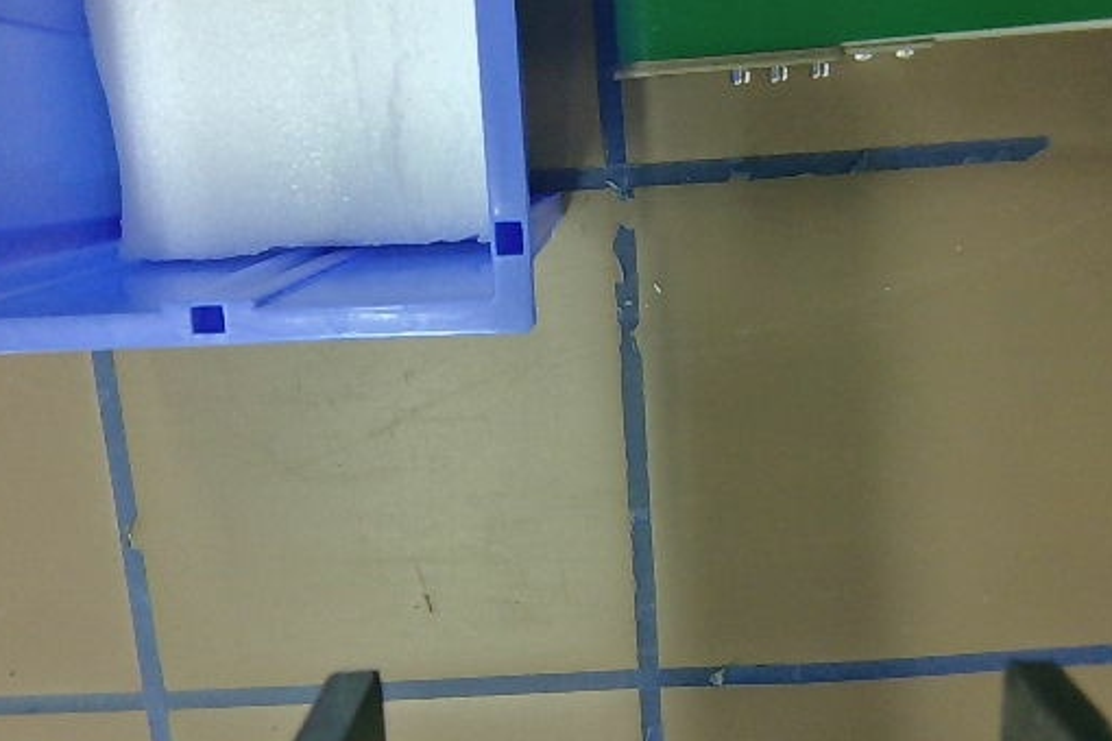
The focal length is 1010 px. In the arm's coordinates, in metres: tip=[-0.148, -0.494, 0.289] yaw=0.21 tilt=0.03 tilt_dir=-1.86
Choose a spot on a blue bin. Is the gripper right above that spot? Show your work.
Blue bin: at (11, 173)
Spot straight below the gripper: (648, 361)
Offset right in the image ≈ -0.226 m
Offset up in the image ≈ 0.087 m
Image right, in the arm's axes = (cos(yaw), sin(yaw)) = (cos(0.21), sin(0.21)) = (0.978, 0.208)
Image up, in the arm's axes = (-sin(yaw), cos(yaw)) = (-0.208, 0.978)
Move = offset right × image right + offset up × image up = -0.226 × (0.978, 0.208) + 0.087 × (-0.208, 0.978) = (-0.239, 0.038) m
New position = tip + move = (-0.148, -0.494) + (-0.239, 0.038) = (-0.387, -0.456) m
Length of the move = √((-0.239)² + 0.038²) = 0.242 m
Lined up (within 0.02 m)? 0.242 ≥ 0.02, so no
